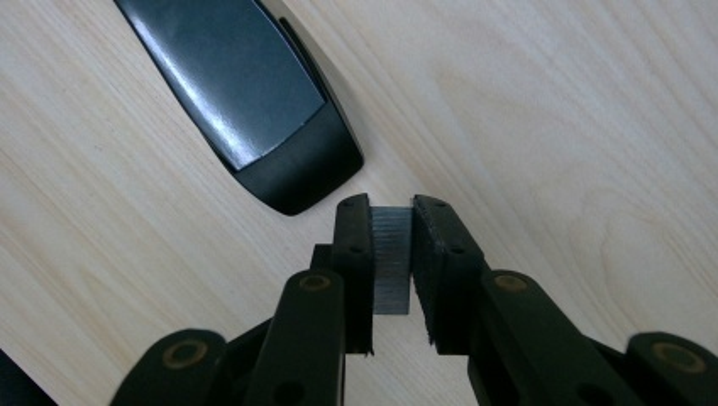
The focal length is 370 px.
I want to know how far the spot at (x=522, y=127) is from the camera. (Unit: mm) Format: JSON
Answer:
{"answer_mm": 142}
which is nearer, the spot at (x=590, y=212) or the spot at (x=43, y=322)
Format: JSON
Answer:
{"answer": "spot at (x=590, y=212)"}
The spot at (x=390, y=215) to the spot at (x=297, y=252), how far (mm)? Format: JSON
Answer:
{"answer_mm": 67}
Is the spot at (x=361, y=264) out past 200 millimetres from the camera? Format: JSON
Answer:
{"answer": false}
